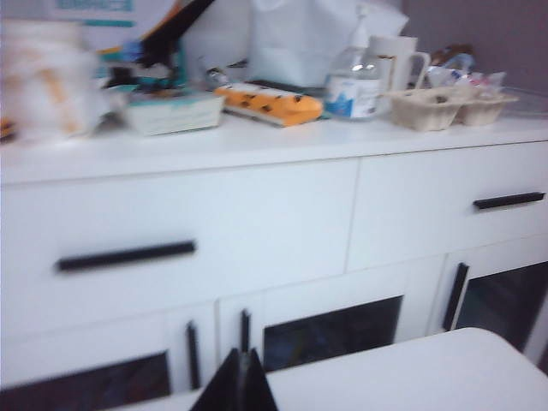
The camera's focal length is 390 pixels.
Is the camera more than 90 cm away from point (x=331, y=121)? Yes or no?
No.

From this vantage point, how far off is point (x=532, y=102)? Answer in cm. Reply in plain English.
Point (x=532, y=102) appears at a camera distance of 78.2 cm.

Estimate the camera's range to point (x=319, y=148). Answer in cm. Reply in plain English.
The z-distance from the camera to point (x=319, y=148) is 48.3 cm.

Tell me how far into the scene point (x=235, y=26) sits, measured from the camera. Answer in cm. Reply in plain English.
Point (x=235, y=26) is at a depth of 98.8 cm.

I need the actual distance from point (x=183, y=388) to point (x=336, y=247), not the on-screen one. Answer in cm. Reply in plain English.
The Euclidean distance from point (x=183, y=388) to point (x=336, y=247) measures 30.5 cm.

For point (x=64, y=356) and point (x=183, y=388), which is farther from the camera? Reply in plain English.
Of point (x=64, y=356) and point (x=183, y=388), the more remote from the camera is point (x=183, y=388).

